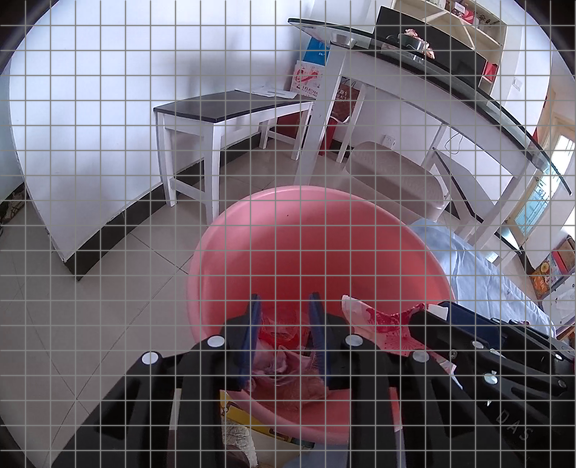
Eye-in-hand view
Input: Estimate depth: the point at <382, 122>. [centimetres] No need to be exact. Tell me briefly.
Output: Roughly 140 cm from the viewpoint.
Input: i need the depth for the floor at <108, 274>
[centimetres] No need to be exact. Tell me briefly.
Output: Roughly 61 cm.
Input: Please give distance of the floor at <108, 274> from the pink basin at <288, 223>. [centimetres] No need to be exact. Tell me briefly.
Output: ~76 cm
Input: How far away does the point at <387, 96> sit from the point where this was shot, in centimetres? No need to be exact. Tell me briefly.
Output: Close to 124 cm.
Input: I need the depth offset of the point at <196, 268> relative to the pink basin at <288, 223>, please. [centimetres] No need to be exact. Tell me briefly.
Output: Roughly -10 cm.
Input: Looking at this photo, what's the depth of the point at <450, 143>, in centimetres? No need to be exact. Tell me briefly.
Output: Roughly 114 cm.
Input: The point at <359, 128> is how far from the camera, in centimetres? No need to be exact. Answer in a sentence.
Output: The point at <359, 128> sits about 150 cm away.
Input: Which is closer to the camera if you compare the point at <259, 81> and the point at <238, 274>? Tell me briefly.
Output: the point at <238, 274>
